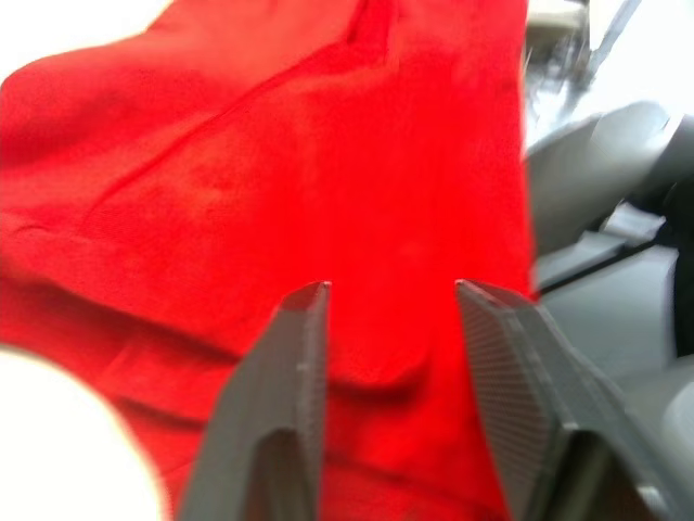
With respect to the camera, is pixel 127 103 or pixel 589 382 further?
pixel 127 103

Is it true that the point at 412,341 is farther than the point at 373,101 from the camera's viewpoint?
No

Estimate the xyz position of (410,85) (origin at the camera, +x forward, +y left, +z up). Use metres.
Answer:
(0.150, -0.023, 0.062)

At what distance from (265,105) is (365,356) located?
9.0 cm

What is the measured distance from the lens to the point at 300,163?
0.433 ft

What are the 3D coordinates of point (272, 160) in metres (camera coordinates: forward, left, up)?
(0.132, 0.023, 0.031)

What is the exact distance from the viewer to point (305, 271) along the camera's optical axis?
4.47 inches

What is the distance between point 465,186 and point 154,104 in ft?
0.344

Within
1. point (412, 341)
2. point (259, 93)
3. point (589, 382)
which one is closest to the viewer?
point (589, 382)

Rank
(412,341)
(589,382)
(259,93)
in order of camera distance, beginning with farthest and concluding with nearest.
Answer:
(259,93) → (412,341) → (589,382)

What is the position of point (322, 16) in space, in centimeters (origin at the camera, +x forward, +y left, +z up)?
(16.9, 0.9, 9.7)

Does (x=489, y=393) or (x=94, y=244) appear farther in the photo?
(x=94, y=244)

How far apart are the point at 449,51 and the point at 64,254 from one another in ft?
0.470

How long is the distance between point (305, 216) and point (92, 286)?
0.058m

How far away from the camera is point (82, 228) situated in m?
0.117

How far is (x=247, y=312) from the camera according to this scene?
105 millimetres

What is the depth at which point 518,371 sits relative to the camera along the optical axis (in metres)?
0.066

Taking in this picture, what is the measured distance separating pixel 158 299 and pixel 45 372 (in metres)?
0.039

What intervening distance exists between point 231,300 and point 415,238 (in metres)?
0.054

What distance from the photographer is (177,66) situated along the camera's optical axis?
0.146 meters

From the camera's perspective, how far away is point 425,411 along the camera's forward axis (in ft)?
0.314

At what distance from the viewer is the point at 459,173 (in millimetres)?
133

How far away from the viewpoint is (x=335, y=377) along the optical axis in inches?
3.85
